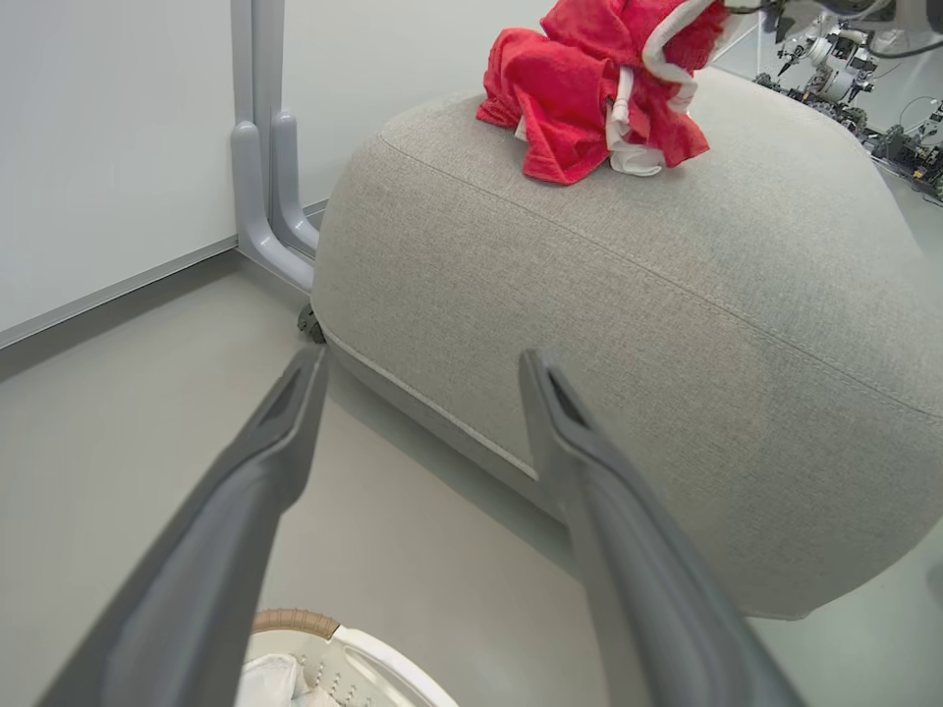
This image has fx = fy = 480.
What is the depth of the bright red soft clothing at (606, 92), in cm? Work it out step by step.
True span: about 16.5 cm
Endpoints: (486, 92), (694, 92)
Apparent span = 694 - 486 = 208 px
Depth = focal length * true span / apparent span = 480 * 16.5 / 208 = 38.1 cm
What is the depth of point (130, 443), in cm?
50.6
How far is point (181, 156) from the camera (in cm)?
56.0
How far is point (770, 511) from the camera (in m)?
0.335
